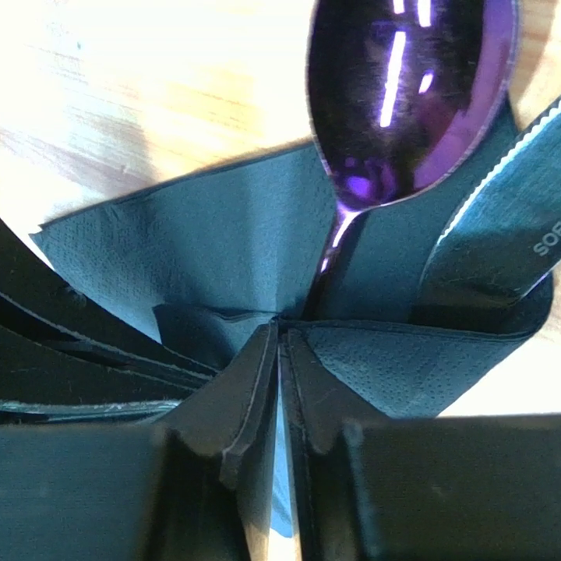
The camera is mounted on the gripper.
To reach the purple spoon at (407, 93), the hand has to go right.
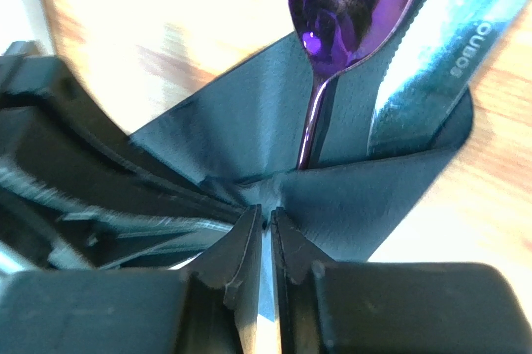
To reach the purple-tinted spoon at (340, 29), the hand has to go right.
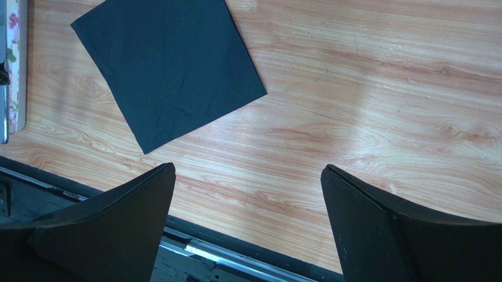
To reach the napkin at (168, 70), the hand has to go left.
